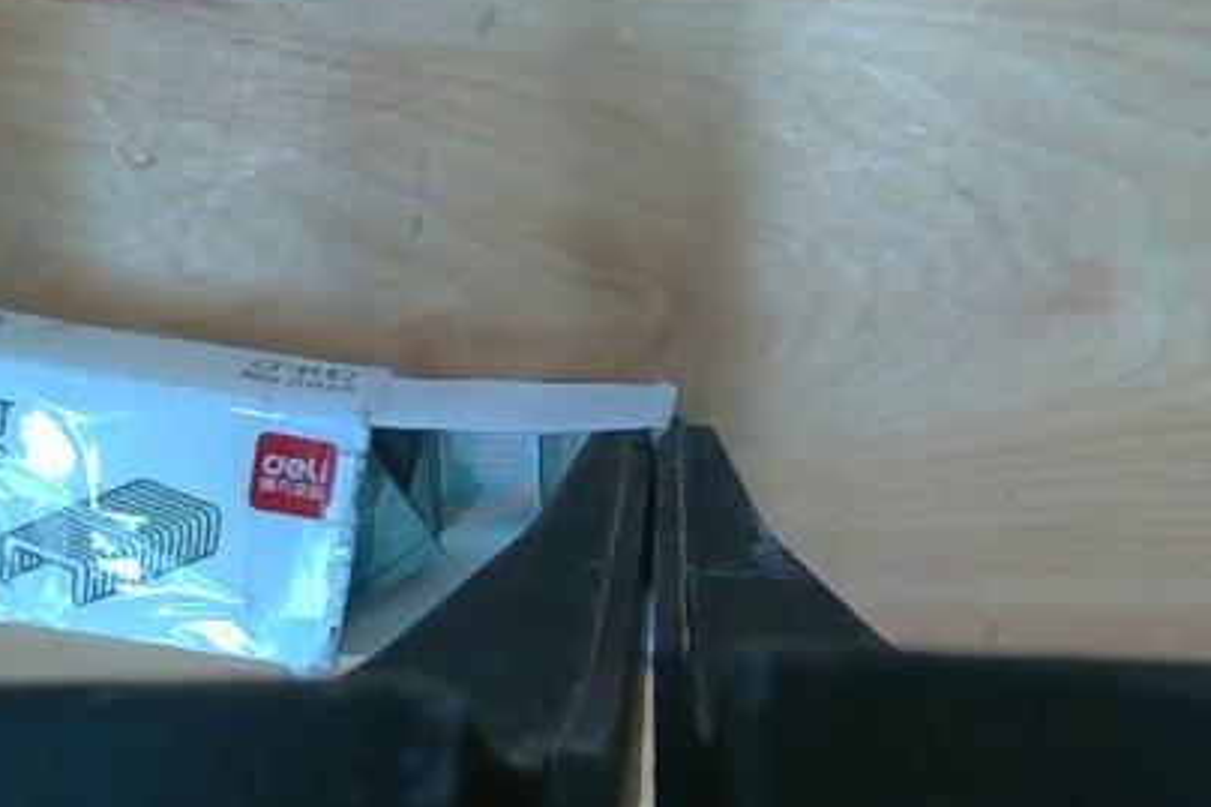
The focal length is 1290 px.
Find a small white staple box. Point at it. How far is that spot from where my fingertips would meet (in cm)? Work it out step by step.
Where the fingertips would meet: at (598, 464), depth ≈ 14.9 cm
Small white staple box: at (94, 478), depth ≈ 13.3 cm
Ahead = object depth - fingertip depth = 13.3 - 14.9 = -1.6 cm
Right of the fingertips ≈ -5.2 cm
Down from the fingertips ≈ 0.0 cm
Total distance = √(ahead² + right² + down²) = √((-1.6)² + (-5.2)² + 0.0²) = 5.4 cm
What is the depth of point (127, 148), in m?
0.142
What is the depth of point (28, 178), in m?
0.143
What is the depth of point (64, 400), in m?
0.131
